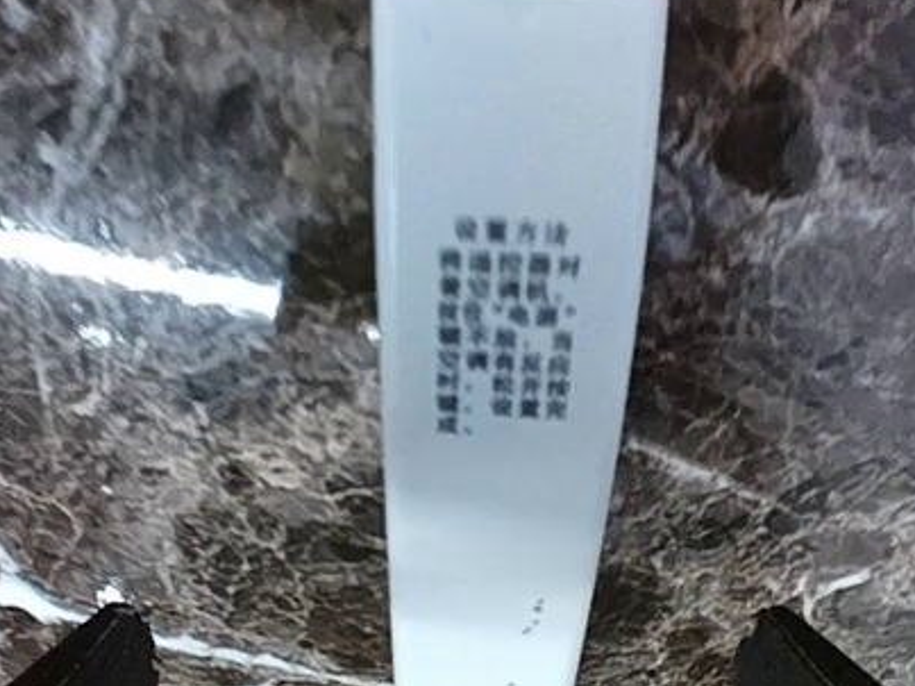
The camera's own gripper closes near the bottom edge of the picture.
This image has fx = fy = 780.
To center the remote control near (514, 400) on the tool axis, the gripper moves 7 millimetres to the right and 36 millimetres up.
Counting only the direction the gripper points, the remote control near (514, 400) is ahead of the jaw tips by 10 millimetres.
